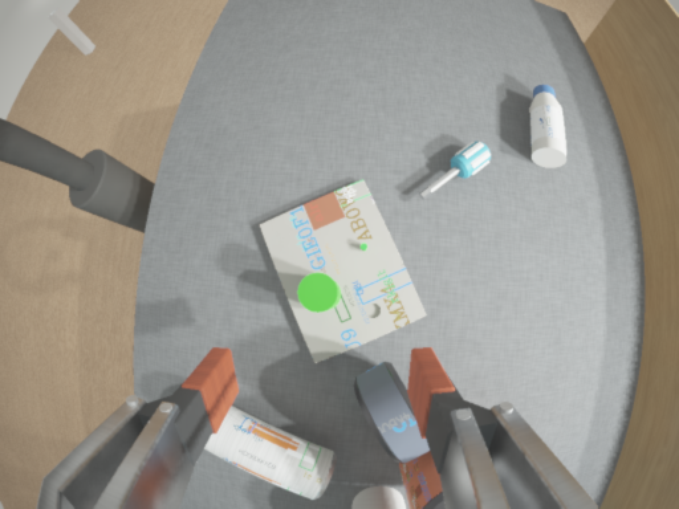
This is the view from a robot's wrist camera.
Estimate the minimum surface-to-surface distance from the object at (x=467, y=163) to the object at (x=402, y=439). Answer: 0.152 m
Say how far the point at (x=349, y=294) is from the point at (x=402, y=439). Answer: 0.134 m
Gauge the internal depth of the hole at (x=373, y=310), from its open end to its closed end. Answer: 0.004 m
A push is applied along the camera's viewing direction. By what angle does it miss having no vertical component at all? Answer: 80°
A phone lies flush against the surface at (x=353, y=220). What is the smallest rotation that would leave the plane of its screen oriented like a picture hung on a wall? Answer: 90°
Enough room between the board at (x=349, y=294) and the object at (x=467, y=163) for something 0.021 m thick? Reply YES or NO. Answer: YES
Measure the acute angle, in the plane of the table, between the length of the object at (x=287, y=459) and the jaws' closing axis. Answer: 23°
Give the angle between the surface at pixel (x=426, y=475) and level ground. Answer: 90°
